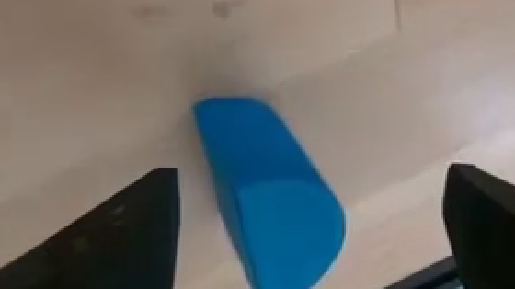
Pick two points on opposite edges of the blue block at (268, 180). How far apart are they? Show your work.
True span ≈ 4.3 cm
Endpoints: (233, 98), (313, 286)
Span in pixels = √((313 − 233)² + (286 − 98)²) = 204 px
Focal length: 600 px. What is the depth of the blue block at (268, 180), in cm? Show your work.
Distance = focal length × true span / span in pixels = 600 × 4.3 / 204 = 12.6 cm
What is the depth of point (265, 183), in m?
0.114
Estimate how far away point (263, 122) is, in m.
0.128
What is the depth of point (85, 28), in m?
0.113
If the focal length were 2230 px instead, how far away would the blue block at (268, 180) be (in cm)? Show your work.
Distance = focal length × true span / span in pixels = 2230 × 4.3 / 204 = 47.0 cm
